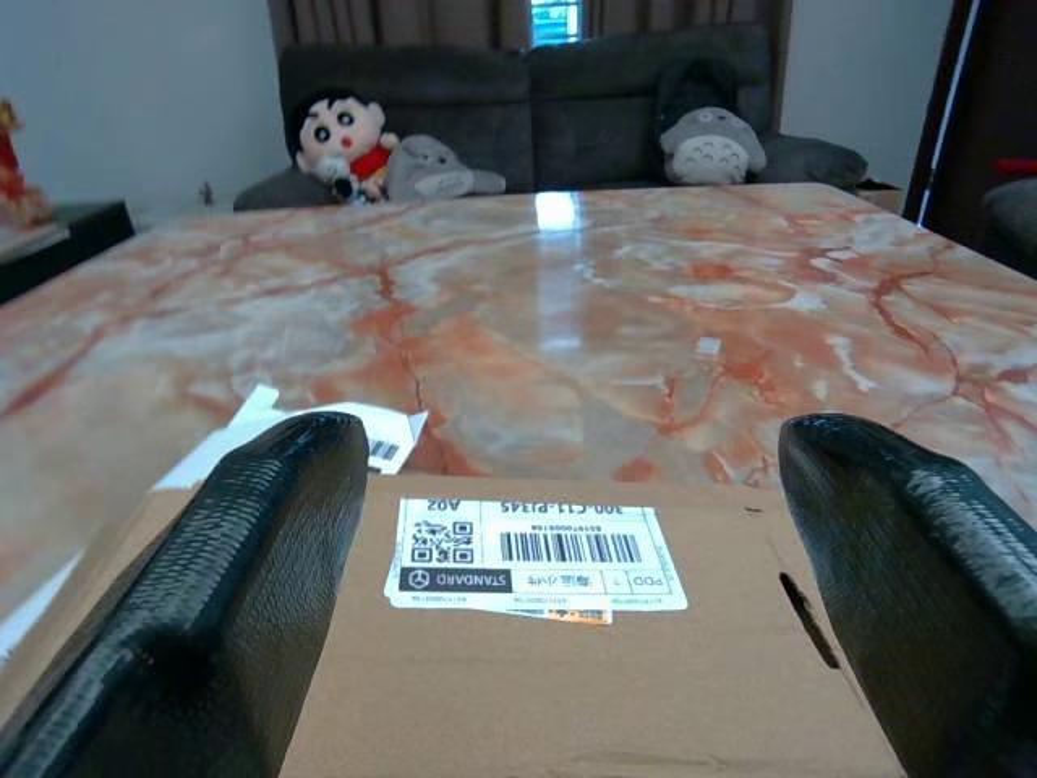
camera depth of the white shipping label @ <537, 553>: 22.4 centimeters
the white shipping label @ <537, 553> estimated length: 9.6 centimeters
